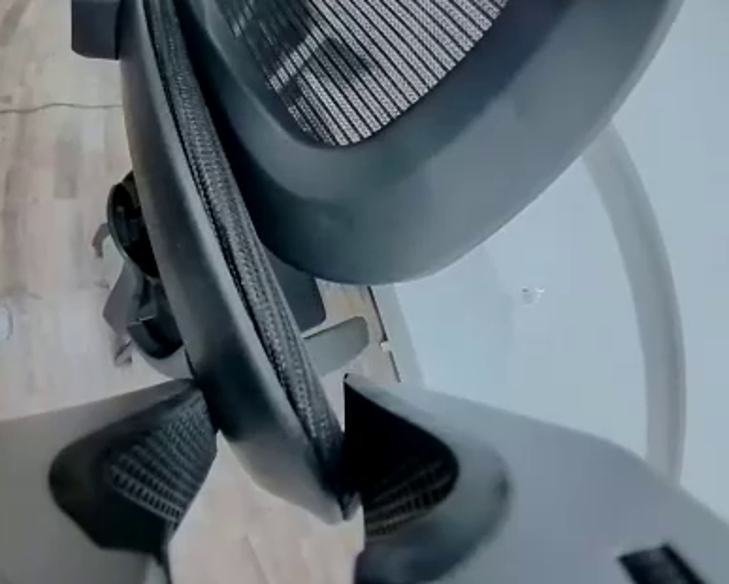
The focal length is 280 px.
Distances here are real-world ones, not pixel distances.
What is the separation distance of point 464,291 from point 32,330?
5.825ft

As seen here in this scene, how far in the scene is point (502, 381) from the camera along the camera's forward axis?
1.393 metres

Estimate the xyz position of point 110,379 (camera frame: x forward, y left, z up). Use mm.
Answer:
(691, 789, -335)

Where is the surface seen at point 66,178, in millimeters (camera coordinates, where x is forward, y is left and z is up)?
(603, 1054, 374)

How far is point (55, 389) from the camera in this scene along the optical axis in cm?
54.2

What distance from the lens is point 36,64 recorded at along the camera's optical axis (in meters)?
0.428

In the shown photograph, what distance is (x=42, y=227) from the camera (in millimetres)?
537

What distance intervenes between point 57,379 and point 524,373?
1.835 metres

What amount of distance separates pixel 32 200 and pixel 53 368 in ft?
1.933

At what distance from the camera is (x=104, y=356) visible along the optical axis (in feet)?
2.253

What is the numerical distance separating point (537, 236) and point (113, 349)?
177.1 centimetres

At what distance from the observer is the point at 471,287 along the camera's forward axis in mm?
1476

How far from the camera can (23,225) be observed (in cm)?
48.1

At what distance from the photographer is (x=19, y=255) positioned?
47.4 cm

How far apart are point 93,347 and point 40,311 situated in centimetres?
21.1

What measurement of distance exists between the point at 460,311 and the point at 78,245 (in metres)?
1.676

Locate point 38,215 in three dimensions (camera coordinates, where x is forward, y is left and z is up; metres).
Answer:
(0.524, 1.063, 0.203)

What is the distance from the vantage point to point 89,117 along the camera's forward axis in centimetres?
66.1
